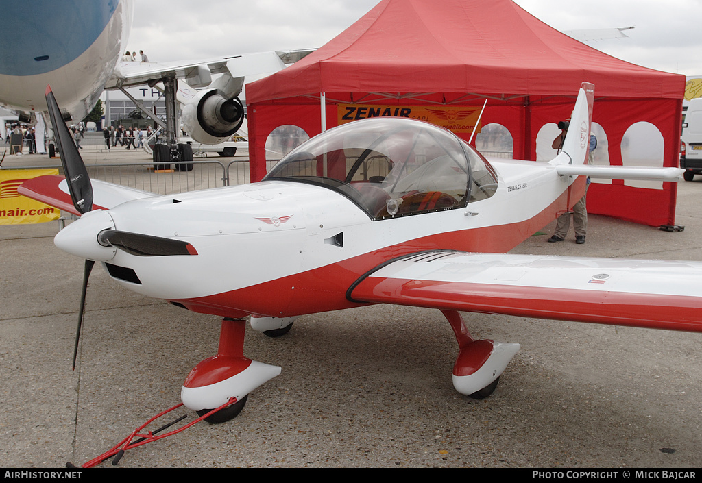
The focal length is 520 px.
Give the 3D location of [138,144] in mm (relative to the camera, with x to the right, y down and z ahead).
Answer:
(-15513, -7067, 38094)

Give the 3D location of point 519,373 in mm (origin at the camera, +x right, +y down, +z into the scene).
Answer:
(1074, 836, 3311)

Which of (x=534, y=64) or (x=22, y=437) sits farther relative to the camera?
(x=534, y=64)

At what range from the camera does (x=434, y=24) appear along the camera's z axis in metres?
7.37

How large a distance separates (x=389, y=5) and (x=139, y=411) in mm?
6828

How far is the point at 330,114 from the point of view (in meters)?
8.40

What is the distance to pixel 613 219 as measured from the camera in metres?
8.72

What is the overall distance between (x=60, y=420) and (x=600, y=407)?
289 centimetres

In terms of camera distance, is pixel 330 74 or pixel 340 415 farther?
pixel 330 74

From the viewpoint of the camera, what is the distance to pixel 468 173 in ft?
11.5

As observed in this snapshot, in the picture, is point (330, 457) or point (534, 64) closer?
point (330, 457)

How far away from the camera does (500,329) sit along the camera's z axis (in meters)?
4.09

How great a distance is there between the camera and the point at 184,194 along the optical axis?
2650 mm

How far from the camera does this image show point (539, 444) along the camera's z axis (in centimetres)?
250

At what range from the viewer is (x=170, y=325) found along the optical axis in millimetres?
4164

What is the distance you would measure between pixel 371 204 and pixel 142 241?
1243 mm

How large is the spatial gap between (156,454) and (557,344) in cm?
276

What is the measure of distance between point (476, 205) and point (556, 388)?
4.17ft

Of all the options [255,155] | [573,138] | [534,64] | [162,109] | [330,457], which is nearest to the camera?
[330,457]

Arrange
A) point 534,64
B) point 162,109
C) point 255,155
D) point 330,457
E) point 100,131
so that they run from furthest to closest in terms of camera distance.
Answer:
point 100,131 > point 162,109 > point 255,155 > point 534,64 > point 330,457

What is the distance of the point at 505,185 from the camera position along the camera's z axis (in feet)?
13.1

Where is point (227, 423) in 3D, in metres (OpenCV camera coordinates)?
(-0.64, 0.94, 2.70)

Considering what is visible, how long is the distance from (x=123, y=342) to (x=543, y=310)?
2969 millimetres
